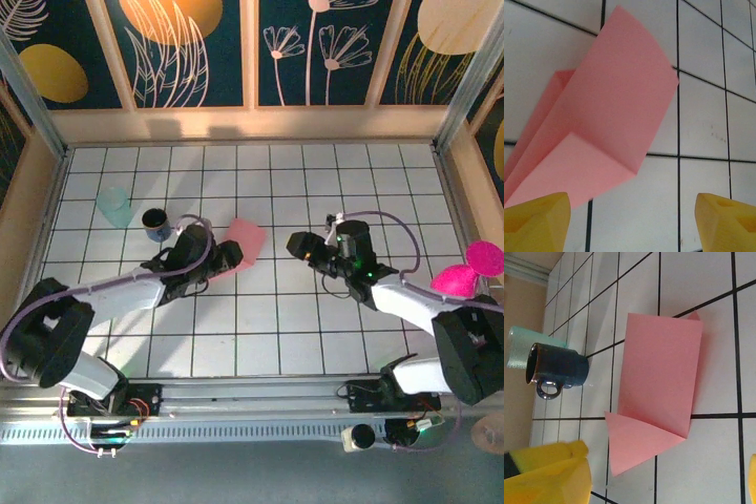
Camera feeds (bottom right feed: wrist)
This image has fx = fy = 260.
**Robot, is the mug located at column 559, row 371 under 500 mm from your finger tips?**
yes

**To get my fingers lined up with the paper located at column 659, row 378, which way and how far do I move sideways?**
5 mm to the left

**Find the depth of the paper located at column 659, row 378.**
approx. 252 mm

